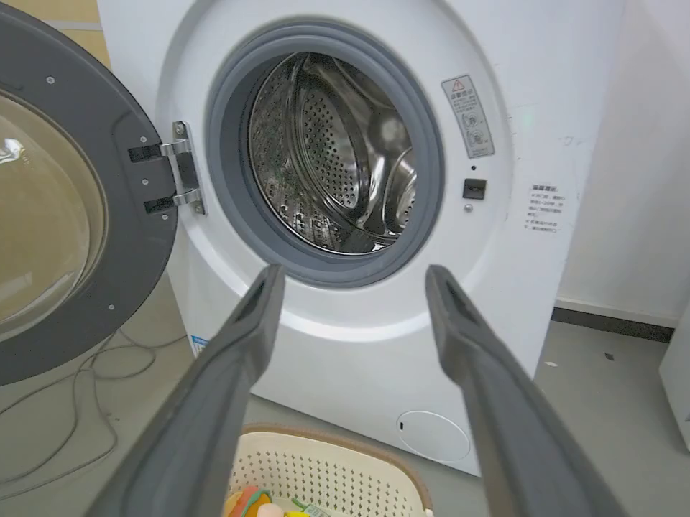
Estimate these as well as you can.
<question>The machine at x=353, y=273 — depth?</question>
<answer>19.2 inches</answer>
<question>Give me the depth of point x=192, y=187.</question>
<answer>21.0 inches</answer>
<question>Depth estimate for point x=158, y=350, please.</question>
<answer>35.2 inches</answer>
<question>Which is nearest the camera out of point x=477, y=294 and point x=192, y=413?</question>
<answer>point x=192, y=413</answer>
